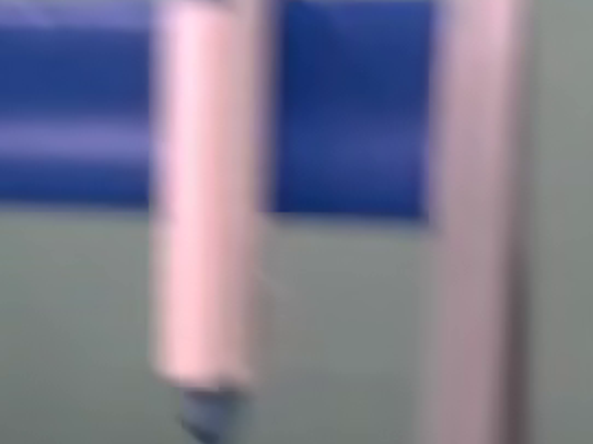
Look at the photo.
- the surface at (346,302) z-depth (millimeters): 701
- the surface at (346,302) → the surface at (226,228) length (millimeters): 471
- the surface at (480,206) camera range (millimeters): 232
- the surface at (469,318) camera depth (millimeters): 231
